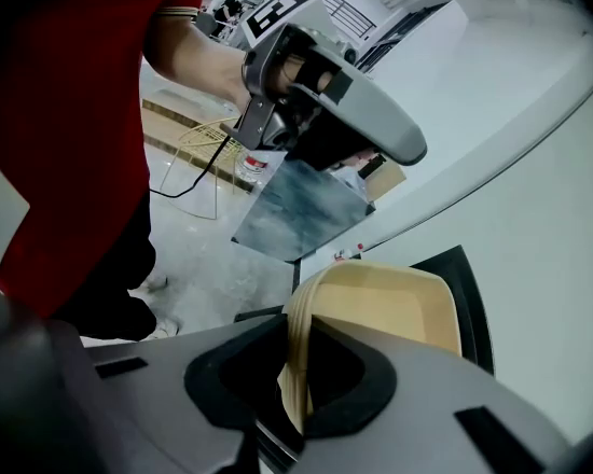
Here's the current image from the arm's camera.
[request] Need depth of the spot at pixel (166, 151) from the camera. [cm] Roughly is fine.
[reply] roughly 110 cm
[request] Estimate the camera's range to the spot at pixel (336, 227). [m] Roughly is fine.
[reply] roughly 0.94 m
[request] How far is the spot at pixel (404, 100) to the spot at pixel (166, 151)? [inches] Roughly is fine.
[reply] roughly 80 in
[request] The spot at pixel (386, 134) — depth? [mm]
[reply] roughly 88 mm
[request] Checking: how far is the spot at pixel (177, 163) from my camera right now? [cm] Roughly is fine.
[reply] roughly 112 cm
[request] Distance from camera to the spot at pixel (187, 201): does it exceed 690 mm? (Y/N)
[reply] Y
